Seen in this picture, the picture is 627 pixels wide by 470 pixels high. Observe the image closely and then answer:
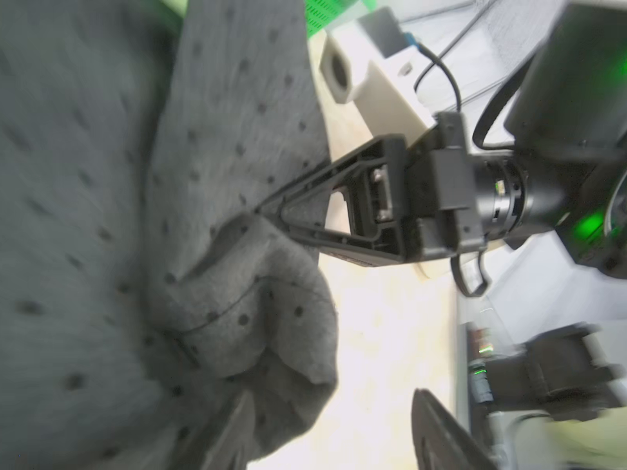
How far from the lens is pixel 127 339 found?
0.328 feet

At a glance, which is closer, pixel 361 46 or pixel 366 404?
pixel 361 46

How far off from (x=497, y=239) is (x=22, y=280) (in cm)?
22.7

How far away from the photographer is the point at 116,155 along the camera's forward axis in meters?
0.117

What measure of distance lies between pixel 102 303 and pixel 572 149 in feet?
0.774

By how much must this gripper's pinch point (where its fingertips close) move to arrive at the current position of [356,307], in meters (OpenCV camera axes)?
(0.035, 0.007, 0.136)

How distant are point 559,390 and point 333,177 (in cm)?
31.6

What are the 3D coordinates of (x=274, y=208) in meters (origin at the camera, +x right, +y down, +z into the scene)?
(-0.019, -0.012, 0.134)

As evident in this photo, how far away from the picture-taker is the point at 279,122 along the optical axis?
0.139 metres

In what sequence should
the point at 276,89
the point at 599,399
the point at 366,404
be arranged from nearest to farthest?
1. the point at 276,89
2. the point at 366,404
3. the point at 599,399

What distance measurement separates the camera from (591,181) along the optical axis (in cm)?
15.3

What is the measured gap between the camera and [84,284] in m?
0.096

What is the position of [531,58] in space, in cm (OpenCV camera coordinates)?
(13.3, -10.0, 15.9)

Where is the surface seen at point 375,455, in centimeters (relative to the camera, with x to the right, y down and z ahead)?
(4.3, 14.5, 17.8)

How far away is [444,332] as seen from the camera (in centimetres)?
36.9

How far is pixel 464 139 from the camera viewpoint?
0.401ft

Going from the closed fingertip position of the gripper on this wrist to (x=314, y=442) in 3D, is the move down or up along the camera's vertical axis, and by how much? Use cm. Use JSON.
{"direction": "down", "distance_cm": 5.8}

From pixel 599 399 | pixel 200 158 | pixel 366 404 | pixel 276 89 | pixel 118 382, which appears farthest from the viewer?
pixel 599 399

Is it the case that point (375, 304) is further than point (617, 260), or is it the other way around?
point (375, 304)

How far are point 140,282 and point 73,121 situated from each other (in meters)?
0.066

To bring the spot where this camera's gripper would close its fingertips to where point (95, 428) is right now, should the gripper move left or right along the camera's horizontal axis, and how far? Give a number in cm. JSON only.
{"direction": "left", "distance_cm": 7.4}

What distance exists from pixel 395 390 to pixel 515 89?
0.762ft

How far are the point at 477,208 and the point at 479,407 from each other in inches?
12.27

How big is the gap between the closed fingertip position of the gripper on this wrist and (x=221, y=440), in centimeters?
3.8

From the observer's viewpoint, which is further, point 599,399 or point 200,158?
point 599,399

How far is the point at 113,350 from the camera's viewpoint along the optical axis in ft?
0.313

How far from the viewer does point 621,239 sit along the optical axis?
14.7cm
